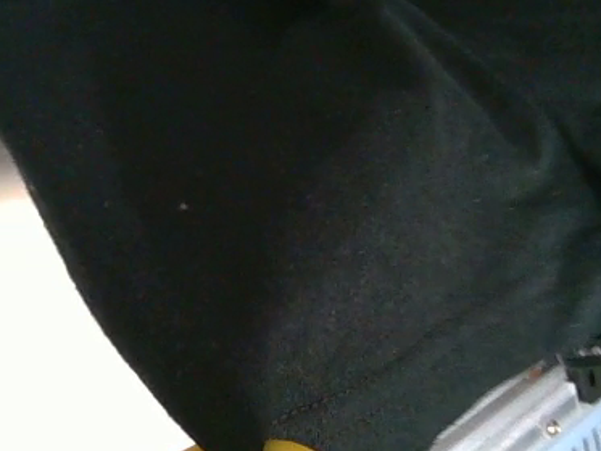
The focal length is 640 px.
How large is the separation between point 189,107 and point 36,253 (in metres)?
0.076

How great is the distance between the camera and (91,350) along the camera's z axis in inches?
9.17

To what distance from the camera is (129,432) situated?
24.1cm

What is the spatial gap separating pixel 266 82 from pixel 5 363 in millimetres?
137

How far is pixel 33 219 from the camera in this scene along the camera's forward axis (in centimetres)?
22.2

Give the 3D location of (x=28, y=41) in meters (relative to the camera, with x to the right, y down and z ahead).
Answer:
(-0.091, -0.062, 0.206)

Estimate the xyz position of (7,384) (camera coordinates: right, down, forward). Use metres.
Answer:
(-0.105, 0.057, 0.216)

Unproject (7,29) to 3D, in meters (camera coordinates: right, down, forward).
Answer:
(-0.098, -0.065, 0.205)

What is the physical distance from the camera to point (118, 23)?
225 mm

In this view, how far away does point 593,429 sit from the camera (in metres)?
0.411

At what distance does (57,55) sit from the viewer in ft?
0.683

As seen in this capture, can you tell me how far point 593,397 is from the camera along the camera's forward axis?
0.407 m

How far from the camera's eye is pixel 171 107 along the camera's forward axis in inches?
8.56

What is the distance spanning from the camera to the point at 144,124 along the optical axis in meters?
0.210
